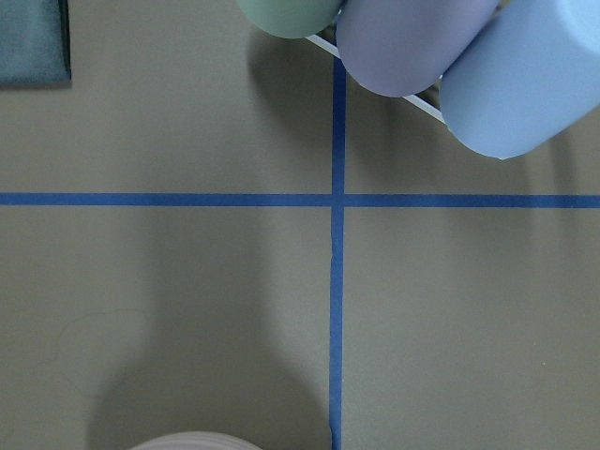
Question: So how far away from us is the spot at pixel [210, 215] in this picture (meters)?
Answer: approx. 0.349 m

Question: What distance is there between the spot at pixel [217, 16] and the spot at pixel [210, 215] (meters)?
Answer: approx. 0.159 m

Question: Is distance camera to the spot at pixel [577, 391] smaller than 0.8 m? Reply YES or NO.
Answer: YES

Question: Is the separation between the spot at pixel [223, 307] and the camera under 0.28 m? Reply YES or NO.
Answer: NO

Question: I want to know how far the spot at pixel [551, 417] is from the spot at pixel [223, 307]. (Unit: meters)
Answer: approx. 0.275 m

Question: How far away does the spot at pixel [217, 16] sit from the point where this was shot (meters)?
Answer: approx. 0.345 m

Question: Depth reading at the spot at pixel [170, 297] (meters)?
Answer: approx. 0.352 m

